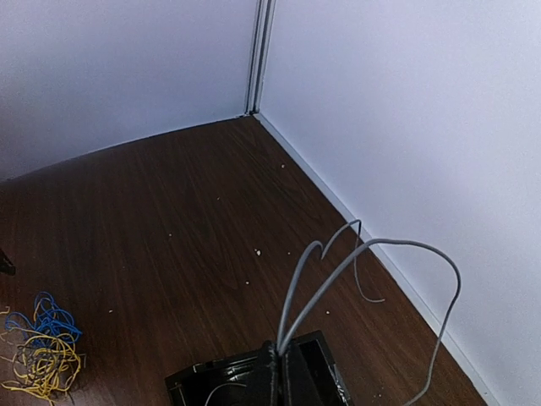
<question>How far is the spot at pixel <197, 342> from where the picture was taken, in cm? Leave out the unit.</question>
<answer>32.9</answer>
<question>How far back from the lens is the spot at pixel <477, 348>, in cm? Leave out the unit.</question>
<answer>33.1</answer>
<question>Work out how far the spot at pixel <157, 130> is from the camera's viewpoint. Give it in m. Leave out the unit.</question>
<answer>0.649</answer>
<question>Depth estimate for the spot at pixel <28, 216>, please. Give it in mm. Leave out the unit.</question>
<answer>392</answer>
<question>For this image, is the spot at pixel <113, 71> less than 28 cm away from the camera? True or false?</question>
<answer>false</answer>
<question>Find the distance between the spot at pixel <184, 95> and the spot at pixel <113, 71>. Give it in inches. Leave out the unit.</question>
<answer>7.2</answer>
